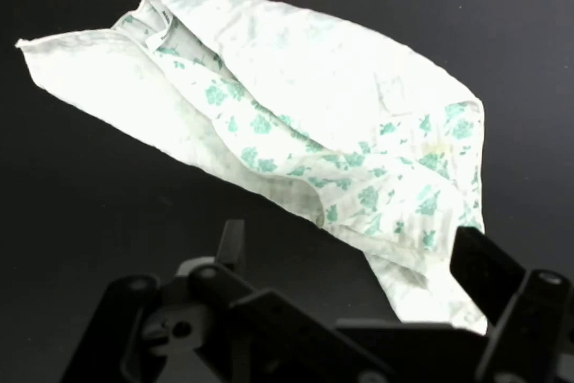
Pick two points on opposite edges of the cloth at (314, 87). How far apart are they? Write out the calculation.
True size ≈ 13.0 cm
Edges: (249, 190), (355, 24)
Apparent size = √((355 − 249)² + (190 − 24)²) = 197 px
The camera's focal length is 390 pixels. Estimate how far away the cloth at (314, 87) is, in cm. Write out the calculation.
Distance = focal length × true size / apparent size = 390 × 13.0 / 197 = 25.7 cm
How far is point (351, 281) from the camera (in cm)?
30.8
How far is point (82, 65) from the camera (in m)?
0.267
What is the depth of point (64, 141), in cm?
29.8
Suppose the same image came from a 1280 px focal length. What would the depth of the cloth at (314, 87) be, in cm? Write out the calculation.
Distance = focal length × true size / apparent size = 1280 × 13.0 / 197 = 84.5 cm
